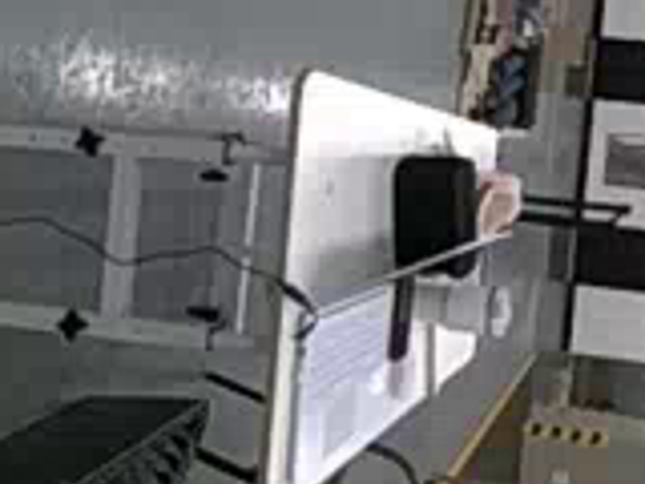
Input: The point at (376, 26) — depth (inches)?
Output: Roughly 132.6 inches
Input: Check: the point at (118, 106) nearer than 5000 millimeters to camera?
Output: Yes
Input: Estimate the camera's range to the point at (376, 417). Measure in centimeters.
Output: Roughly 156.5 centimeters
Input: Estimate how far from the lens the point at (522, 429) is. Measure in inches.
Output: Roughly 323.9 inches
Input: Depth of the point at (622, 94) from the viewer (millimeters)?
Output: Roughly 9279 millimeters
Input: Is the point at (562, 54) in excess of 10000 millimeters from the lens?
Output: No
